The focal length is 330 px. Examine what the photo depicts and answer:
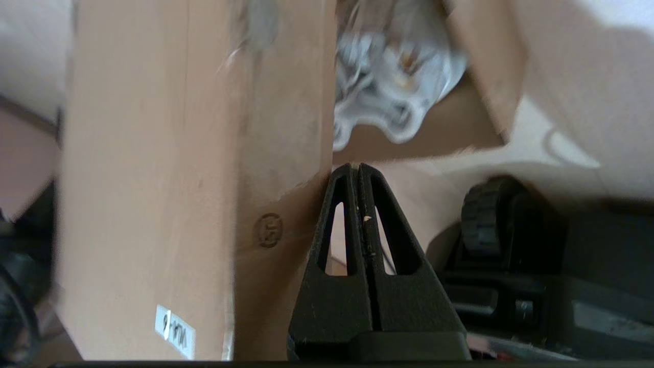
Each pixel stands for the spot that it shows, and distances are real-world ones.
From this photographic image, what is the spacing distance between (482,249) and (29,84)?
4.041ft

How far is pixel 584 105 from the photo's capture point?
364 mm

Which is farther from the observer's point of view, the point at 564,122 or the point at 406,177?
the point at 406,177

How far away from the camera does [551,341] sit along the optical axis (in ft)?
1.127

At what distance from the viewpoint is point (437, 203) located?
0.653 metres

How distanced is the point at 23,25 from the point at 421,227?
922 millimetres

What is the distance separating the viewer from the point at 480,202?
0.481 m

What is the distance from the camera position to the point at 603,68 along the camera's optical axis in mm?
324

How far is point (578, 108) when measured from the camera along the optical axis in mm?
369

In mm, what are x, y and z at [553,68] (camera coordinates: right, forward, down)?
(234, 341, -121)

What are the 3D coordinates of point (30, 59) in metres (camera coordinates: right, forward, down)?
(-0.713, 0.782, -0.300)

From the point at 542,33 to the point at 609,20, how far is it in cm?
4.8

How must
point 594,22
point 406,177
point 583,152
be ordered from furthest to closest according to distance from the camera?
point 406,177 > point 583,152 > point 594,22

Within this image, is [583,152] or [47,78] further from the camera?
[47,78]

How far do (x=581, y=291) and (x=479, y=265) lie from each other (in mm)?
120

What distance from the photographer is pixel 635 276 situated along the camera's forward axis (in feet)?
1.215

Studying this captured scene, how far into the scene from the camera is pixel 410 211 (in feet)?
2.373

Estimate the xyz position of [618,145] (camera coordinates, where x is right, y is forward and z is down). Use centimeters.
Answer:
(34.3, 38.8, -4.6)

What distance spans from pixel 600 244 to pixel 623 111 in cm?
16.4

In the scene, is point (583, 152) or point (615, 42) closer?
point (615, 42)

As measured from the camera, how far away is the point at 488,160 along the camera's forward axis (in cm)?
49.5

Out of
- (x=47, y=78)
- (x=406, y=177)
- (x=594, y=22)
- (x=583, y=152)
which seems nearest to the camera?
(x=594, y=22)

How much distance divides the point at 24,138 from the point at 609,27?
5.326 feet
